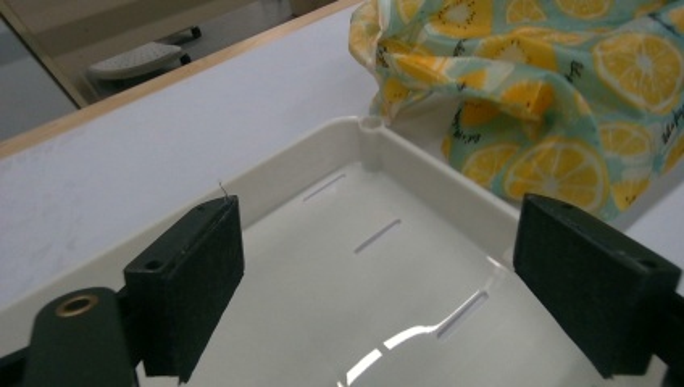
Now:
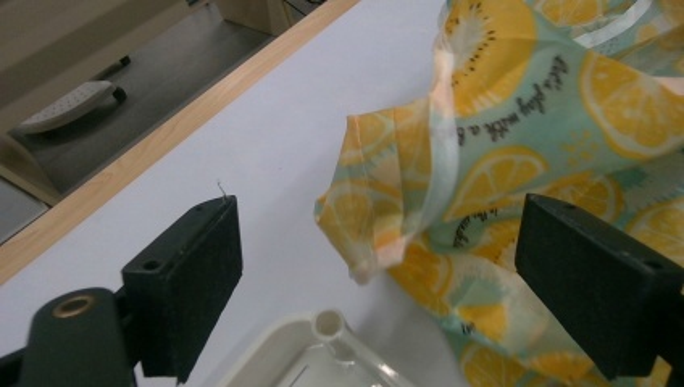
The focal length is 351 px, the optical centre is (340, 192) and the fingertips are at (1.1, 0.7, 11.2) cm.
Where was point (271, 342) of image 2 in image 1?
[324, 137]
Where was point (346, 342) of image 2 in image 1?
[385, 135]
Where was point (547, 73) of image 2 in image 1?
out of view
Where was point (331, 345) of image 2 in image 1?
[370, 144]
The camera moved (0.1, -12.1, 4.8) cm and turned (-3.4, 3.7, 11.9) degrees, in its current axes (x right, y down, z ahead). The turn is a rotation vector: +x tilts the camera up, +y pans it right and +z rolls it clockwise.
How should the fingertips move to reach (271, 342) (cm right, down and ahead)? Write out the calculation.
In image 1: (324, 137)
Lens distortion: small
With the camera's turn undone = (324, 137) rotated by (3.4, -3.7, -11.9) degrees = (288, 122)
Disparity in y = 122 - 342 = -220 px
Pixels from centre = 122 - 192 = -70 px
Depth = (focal length × move down - pixels from centre × move ahead) / disparity = (351 × (-12.1) - (-70) × 4.8) / (-220) = (-4247.1 - (-336)) / (-220) = -3911.1 / (-220) = 17.8 cm
Right of the camera = (x - centre x) × depth / focal length = (271 - 340) × 17.8 / 351 = -3.5 cm
Down from the camera = (y - centre y) × depth / focal length = (342 - 192) × 17.8 / 351 = 7.6 cm
Offset = (right, down, depth) - fingertips = (-3.5, 7.6, 17.8) - (1.1, 0.7, 11.2) = (-4.6, 6.9, 6.6) cm
Between the fingers? no
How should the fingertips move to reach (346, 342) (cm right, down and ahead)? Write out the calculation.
In image 1: (385, 135)
Lens distortion: small
With the camera's turn undone = (385, 135) rotated by (3.4, -3.7, -11.9) degrees = (348, 108)
Disparity in y = 108 - 342 = -234 px
Pixels from centre = 108 - 192 = -84 px
Depth = (focal length × move down - pixels from centre × move ahead) / disparity = (351 × (-12.1) - (-84) × 4.8) / (-234) = (-4247.1 - (-403.2)) / (-234) = -3843.9 / (-234) = 16.4 cm
Right of the camera = (x - centre x) × depth / focal length = (346 - 340) × 16.4 / 351 = 0.3 cm
Down from the camera = (y - centre y) × depth / focal length = (342 - 192) × 16.4 / 351 = 7.0 cm
Offset = (right, down, depth) - fingertips = (0.3, 7.0, 16.4) - (1.1, 0.7, 11.2) = (-0.8, 6.3, 5.2) cm
Between the fingers? no
